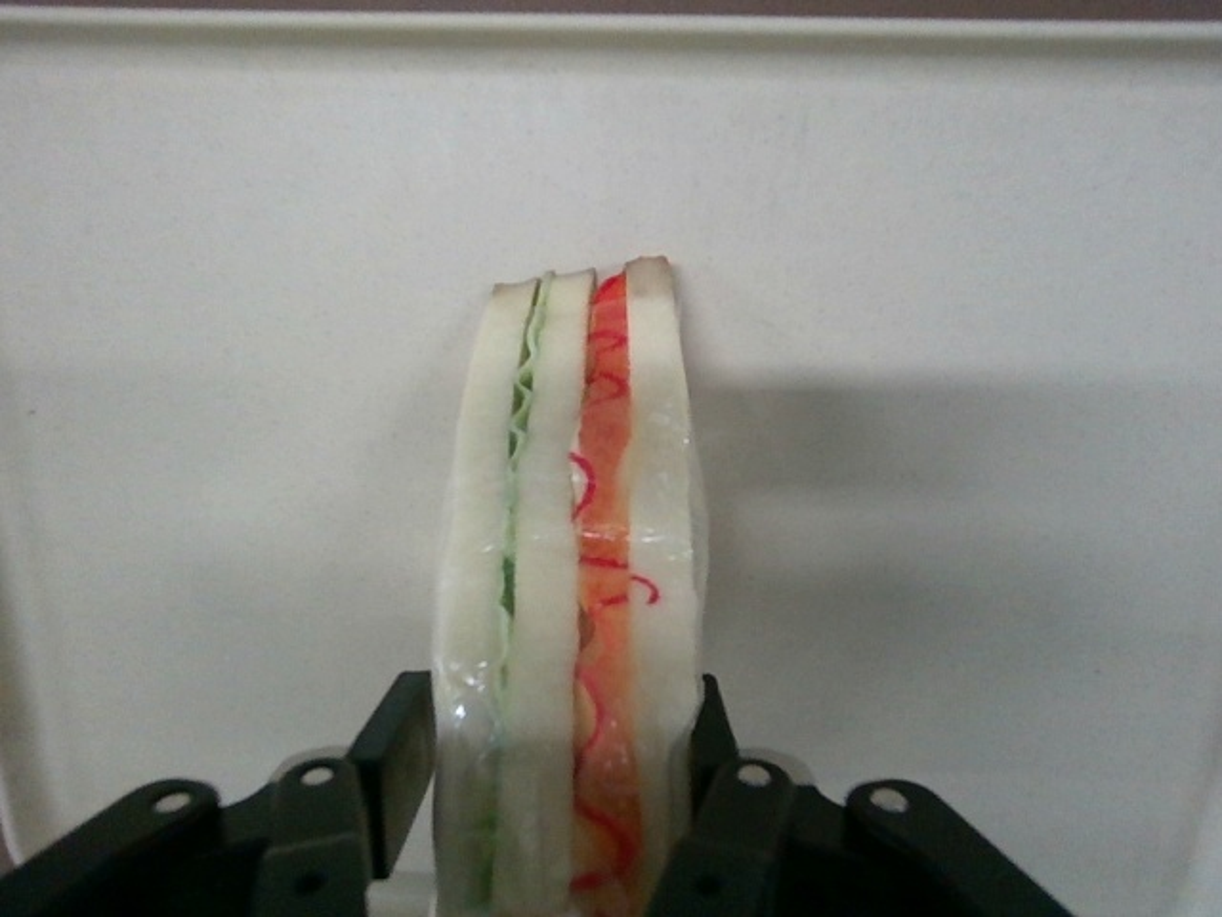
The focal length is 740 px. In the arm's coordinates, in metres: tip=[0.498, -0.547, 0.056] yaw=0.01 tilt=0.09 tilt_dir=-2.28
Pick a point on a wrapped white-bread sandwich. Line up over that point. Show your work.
Wrapped white-bread sandwich: pixel (568, 572)
Spot straight below the gripper: (561, 705)
Error right in the picture ≈ 0.004 m
Error up in the picture ≈ 0.039 m
Picture right, in the arm's axes = (cos(yaw), sin(yaw)) = (cos(0.01), sin(0.01)) = (1.000, 0.010)
Picture up, in the arm's axes = (-sin(yaw), cos(yaw)) = (-0.010, 1.000)
Move = error right · picture right + error up · picture up = 0.004 · (1.000, 0.010) + 0.039 · (-0.010, 1.000) = (0.004, 0.039) m
New position = tip + move = (0.498, -0.547) + (0.004, 0.039) = (0.502, -0.508) m
Distance to move = √(0.004² + 0.039²) = 0.039 m
Lined up already (within 0.02 m)? 0.039 ≥ 0.02, so no
